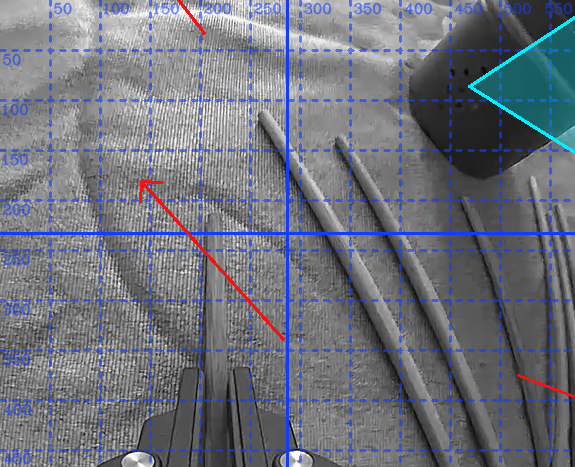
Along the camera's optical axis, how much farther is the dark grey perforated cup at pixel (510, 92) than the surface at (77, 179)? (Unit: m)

0.023

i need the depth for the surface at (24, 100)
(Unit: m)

0.136

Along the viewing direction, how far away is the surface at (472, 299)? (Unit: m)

0.175

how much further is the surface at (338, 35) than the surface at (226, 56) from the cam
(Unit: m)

0.034

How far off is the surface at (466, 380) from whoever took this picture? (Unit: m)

0.152

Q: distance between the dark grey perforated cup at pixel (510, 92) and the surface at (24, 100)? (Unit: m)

0.202

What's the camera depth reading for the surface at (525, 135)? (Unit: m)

0.170

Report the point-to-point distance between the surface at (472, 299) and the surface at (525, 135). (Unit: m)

0.081

